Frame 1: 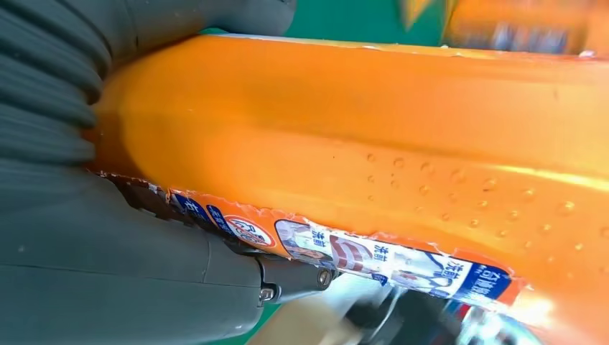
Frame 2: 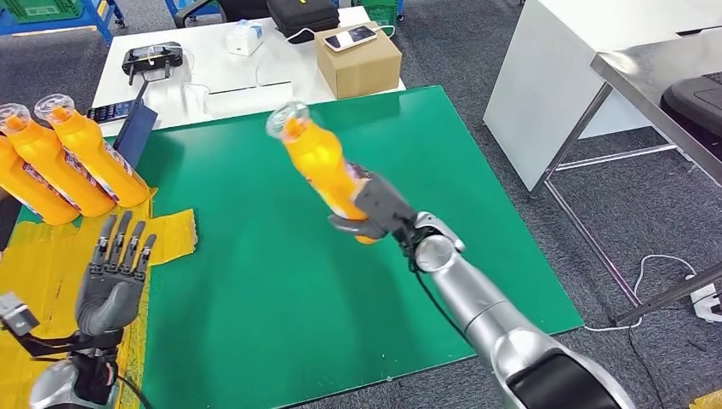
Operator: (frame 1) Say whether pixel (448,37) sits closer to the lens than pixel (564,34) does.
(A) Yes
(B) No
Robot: (B)
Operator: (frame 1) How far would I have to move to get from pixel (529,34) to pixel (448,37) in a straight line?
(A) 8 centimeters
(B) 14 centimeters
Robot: (B)
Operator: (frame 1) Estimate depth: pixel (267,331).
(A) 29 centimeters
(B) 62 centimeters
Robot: (B)
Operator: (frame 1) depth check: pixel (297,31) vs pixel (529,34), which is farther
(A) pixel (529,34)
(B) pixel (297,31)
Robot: (A)
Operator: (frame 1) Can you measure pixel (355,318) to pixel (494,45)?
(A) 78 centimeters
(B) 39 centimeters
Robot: (A)
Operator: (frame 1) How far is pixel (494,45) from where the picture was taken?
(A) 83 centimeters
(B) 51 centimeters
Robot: (B)
